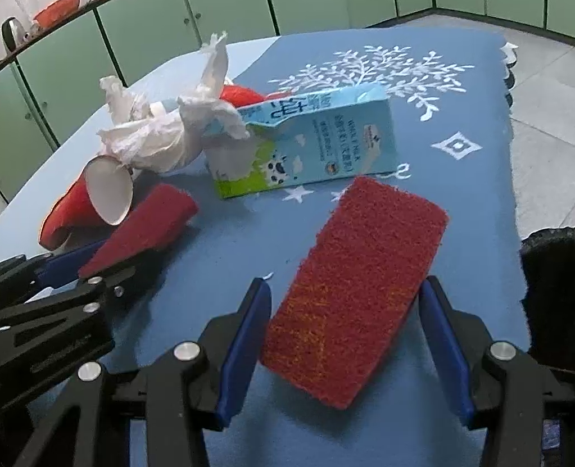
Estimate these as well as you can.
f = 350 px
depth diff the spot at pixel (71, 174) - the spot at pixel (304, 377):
252 mm
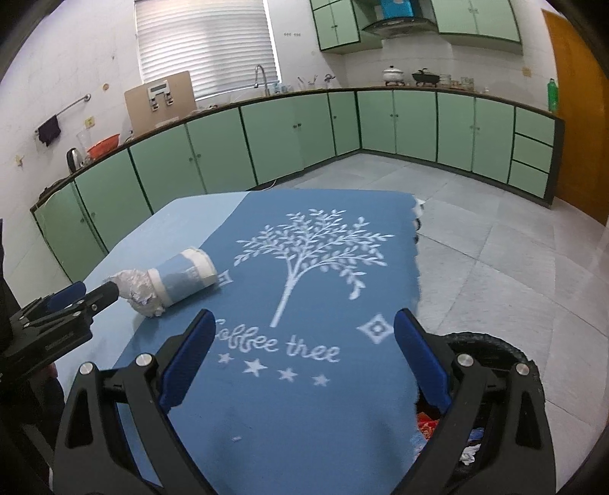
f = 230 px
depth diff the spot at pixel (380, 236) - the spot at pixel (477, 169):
-1228 mm
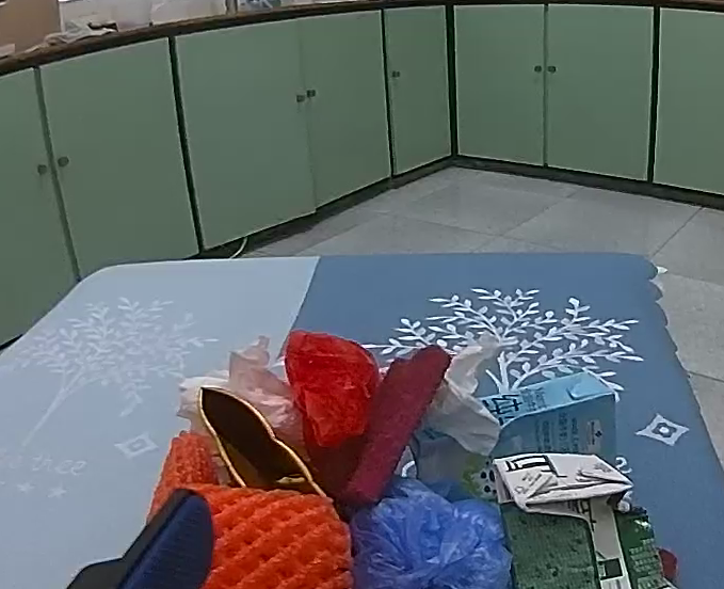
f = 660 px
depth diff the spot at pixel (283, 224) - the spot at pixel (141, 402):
1828 mm
